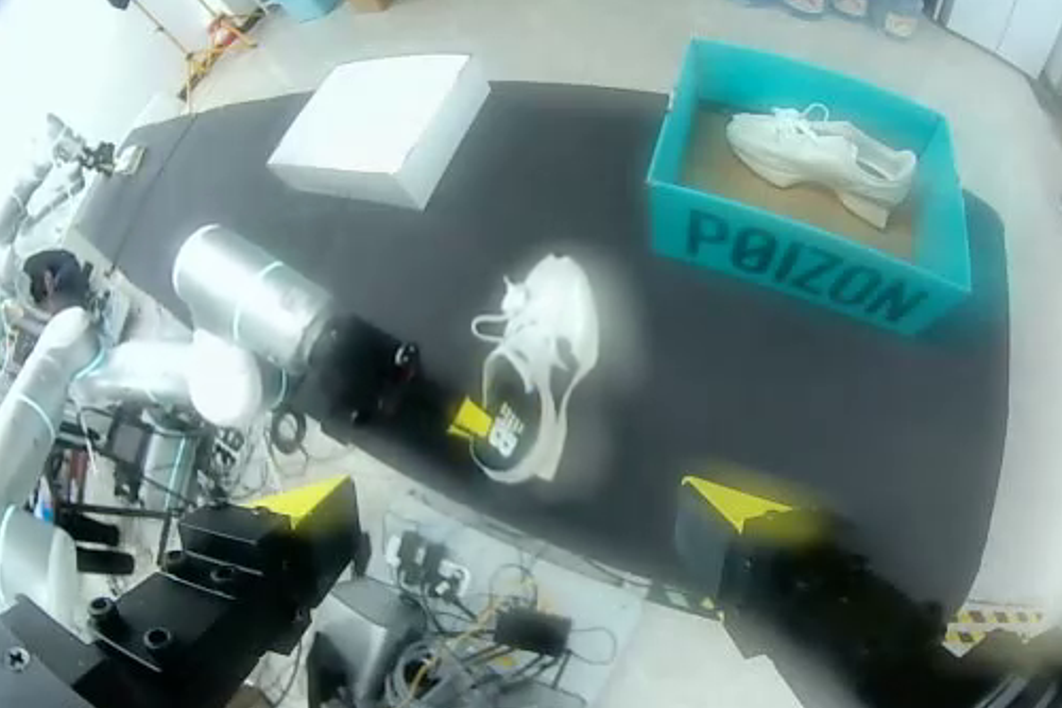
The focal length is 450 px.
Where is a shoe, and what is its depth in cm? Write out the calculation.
Pixel: (544, 336)
Endpoints: (535, 268), (535, 475)
Span in pixels = 475 - 268 = 207 px
Actual span ≈ 25.6 cm
Distance = focal length * actual span / span in pixels = 450 * 25.6 / 207 = 55.7 cm
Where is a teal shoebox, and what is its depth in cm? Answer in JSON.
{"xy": [789, 241], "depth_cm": 41.9}
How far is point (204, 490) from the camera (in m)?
1.588
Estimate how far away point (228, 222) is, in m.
0.919
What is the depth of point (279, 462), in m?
1.550
